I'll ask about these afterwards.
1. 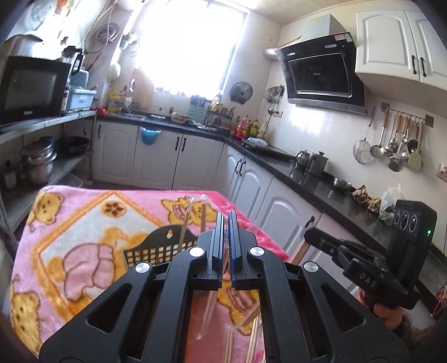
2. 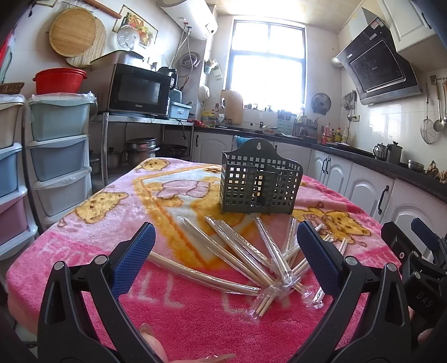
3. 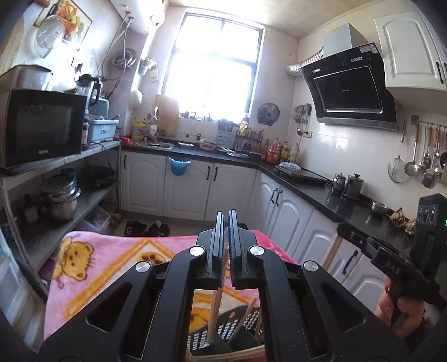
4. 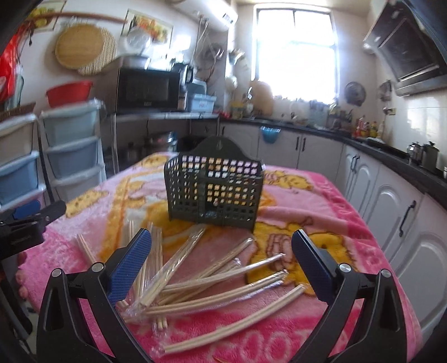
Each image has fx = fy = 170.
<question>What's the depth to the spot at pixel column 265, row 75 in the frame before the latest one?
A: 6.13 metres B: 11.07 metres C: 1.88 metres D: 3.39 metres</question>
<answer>C: 1.88 metres</answer>
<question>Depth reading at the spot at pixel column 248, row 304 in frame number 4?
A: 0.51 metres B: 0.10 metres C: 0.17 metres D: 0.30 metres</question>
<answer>C: 0.17 metres</answer>
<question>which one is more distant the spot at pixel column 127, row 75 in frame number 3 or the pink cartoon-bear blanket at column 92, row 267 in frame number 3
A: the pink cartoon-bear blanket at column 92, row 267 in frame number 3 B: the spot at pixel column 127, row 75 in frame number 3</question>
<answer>B: the spot at pixel column 127, row 75 in frame number 3</answer>
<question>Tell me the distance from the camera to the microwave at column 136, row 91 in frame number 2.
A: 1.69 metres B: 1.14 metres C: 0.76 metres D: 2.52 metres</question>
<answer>C: 0.76 metres</answer>
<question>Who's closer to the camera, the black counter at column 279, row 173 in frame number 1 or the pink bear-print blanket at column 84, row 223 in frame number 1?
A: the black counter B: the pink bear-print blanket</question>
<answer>B: the pink bear-print blanket</answer>
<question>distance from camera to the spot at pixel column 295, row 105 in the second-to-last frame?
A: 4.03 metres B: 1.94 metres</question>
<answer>B: 1.94 metres</answer>
